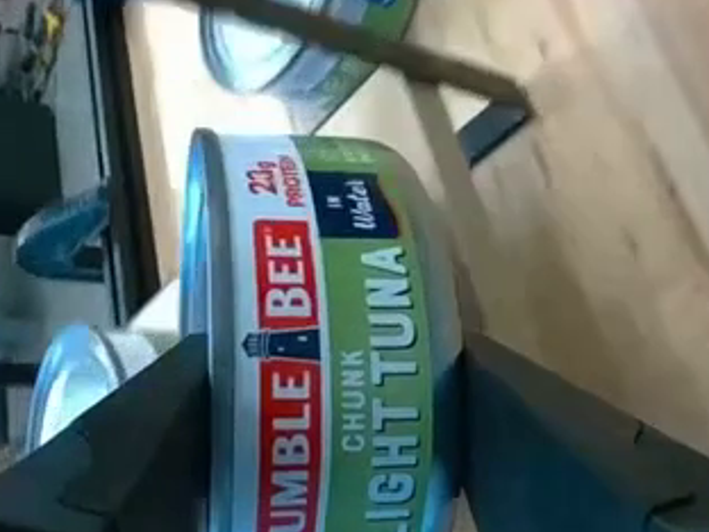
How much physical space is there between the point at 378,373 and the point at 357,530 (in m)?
0.020

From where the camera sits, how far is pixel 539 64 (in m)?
0.187

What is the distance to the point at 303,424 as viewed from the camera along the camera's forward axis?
3.54 inches

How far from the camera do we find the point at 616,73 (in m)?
0.171

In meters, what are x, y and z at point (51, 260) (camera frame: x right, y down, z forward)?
(-0.151, -0.003, 0.353)

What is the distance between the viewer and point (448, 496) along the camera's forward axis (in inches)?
3.86

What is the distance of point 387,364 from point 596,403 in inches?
0.96

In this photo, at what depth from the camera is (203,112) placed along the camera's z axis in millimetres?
318

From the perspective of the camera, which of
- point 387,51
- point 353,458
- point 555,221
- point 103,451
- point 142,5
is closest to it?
point 103,451

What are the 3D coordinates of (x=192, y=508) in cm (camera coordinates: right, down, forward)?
(-1.8, 2.7, 8.2)

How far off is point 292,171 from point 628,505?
6.2cm

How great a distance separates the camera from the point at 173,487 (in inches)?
2.88

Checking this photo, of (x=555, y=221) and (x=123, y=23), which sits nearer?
(x=555, y=221)

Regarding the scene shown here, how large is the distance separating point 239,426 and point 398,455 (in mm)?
20

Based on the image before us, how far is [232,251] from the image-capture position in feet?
0.312

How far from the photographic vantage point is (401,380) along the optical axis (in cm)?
9.4

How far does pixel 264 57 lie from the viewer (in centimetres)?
22.1

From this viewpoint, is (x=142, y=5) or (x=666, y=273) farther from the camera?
(x=142, y=5)

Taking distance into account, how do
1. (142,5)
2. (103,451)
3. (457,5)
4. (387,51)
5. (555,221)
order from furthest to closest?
(142,5), (457,5), (555,221), (387,51), (103,451)

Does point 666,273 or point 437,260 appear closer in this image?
point 437,260

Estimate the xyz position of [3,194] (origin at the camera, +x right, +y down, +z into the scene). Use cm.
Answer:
(-138.7, -28.1, 276.3)

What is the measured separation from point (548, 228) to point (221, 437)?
4.57 inches
